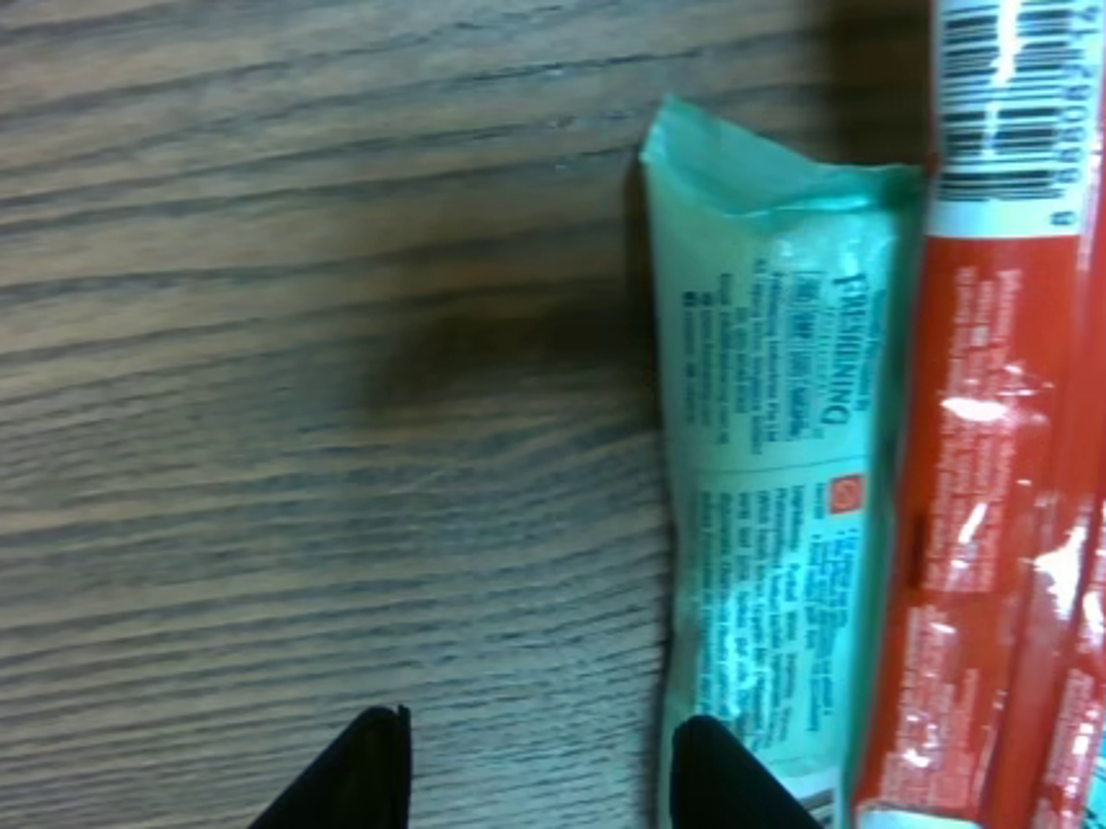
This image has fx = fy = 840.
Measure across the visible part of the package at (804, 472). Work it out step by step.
Real span ≈ 3.0 cm
Endpoints: (667, 458), (890, 482)
Span in pixels = √((890 - 667)² + (482 - 458)²) = 224 px
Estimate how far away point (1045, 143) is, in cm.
9.0
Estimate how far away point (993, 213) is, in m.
0.093
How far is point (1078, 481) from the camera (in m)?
0.103
